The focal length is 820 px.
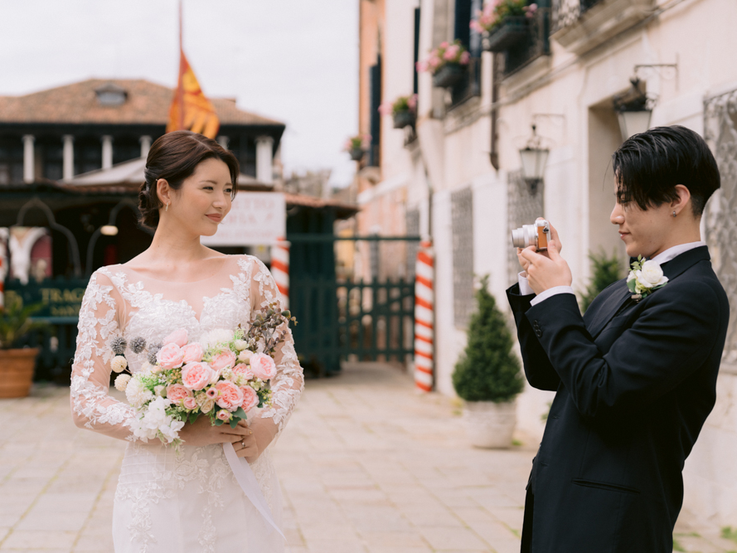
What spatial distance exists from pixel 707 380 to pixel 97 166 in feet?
125

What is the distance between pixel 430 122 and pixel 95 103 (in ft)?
96.3

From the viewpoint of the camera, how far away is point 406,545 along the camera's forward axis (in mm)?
4912

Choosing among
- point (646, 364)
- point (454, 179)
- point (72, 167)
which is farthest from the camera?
point (72, 167)

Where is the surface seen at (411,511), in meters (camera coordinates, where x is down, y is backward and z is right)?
(1.62, -5.63, 0.30)

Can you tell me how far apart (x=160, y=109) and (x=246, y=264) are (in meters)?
36.4

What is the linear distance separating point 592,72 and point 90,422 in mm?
5829

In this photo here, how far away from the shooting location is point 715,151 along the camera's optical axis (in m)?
5.30

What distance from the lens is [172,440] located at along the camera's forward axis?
89.8 inches

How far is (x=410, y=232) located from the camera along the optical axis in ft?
46.6

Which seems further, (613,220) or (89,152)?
(89,152)

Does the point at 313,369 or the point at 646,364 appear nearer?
the point at 646,364

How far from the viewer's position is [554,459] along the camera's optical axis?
2.03 meters

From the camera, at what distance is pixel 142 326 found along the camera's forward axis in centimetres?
255

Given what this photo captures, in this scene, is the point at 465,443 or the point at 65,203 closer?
the point at 465,443

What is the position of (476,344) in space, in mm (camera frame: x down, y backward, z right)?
(641, -7700, 1017)

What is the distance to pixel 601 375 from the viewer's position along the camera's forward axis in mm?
1864

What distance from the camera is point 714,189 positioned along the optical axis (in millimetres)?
1992

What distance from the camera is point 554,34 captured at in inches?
289

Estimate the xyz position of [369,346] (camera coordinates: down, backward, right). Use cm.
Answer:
(143, -1677, 2)

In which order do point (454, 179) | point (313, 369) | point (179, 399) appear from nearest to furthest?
point (179, 399), point (454, 179), point (313, 369)

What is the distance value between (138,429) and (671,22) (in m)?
4.98

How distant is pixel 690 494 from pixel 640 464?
4.05 m
